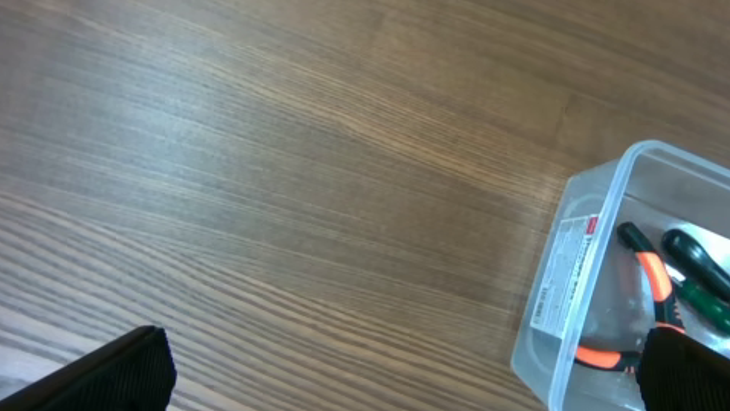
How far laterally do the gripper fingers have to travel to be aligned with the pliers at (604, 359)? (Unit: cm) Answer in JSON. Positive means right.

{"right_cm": 14.3}

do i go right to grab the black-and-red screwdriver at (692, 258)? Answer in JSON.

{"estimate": true}

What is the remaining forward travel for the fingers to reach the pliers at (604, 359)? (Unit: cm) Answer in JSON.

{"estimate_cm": 19.6}

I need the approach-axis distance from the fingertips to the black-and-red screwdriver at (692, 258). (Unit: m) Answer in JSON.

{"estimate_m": 0.246}

